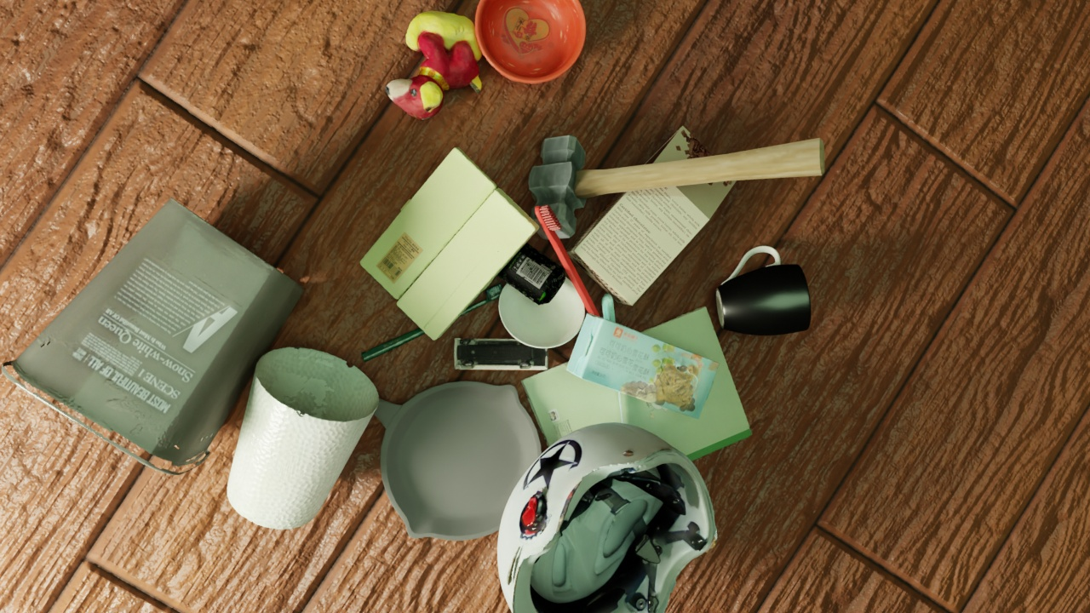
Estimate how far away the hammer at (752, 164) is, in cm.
85.9
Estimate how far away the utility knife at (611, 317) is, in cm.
96.0
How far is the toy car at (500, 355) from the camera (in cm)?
94.4
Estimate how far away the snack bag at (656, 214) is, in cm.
94.4
